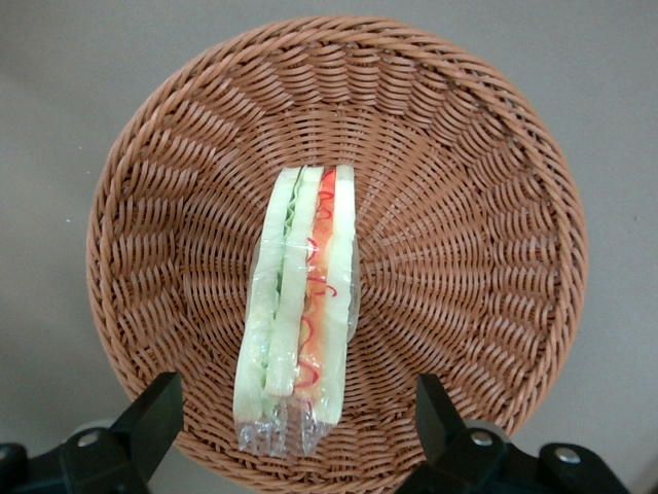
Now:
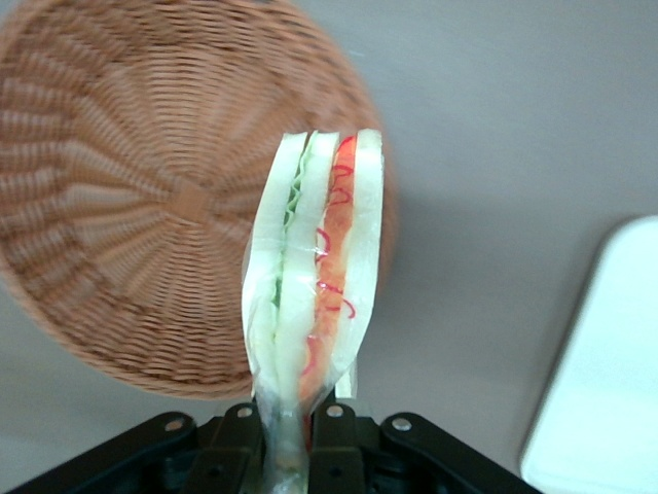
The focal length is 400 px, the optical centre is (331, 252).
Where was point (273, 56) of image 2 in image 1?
[495, 178]
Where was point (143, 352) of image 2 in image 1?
[200, 408]
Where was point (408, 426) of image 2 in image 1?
on the gripper
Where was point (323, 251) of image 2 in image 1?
moved
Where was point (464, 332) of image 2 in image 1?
out of view
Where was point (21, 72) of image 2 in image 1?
[243, 78]
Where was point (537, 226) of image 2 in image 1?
[636, 423]
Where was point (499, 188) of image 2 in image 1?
[618, 375]
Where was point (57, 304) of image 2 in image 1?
[132, 320]
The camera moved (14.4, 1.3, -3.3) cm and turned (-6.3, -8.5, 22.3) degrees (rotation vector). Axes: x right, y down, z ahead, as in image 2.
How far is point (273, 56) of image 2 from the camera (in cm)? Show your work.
Same point in image 1: (495, 178)
Lens distortion: small
Corrected for the turn = (495, 178) rotated by (6.3, 8.5, -22.3) degrees = (520, 49)
Shift in x = 520 - 273 = 247 px
Pixels from centre = 520 - 331 = 189 px
Depth = (focal length * move right - pixels from centre * move ahead) / shift = (400 * 14.4 - 189 * (-3.3)) / 247 = (5760 - (-623.7)) / 247 = 6383.7 / 247 = 25.8 cm
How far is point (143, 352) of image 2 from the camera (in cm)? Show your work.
Same point in image 1: (200, 408)
Lens distortion: small
Corrected for the turn = (200, 408) rotated by (6.3, 8.5, -22.3) degrees = (321, 381)
Shift in x = 321 - 143 = 178 px
Pixels from centre = 321 - 331 = -10 px
Depth = (focal length * move right - pixels from centre * move ahead) / shift = (400 * 14.4 - (-10) * (-3.3)) / 178 = (5760 - 33) / 178 = 5727 / 178 = 32.2 cm
